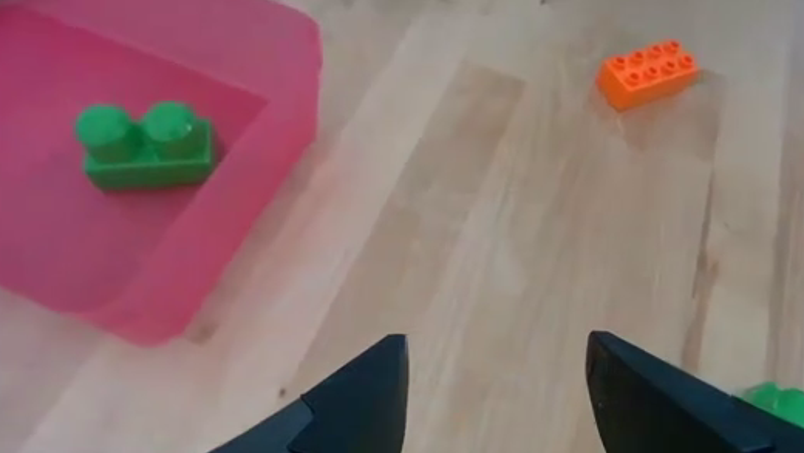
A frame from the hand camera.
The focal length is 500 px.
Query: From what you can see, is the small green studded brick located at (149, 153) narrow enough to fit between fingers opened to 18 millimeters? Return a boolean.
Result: False
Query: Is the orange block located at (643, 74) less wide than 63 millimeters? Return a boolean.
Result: True
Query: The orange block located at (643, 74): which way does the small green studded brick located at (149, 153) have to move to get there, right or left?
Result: right
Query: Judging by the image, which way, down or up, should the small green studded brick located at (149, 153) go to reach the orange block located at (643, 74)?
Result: up
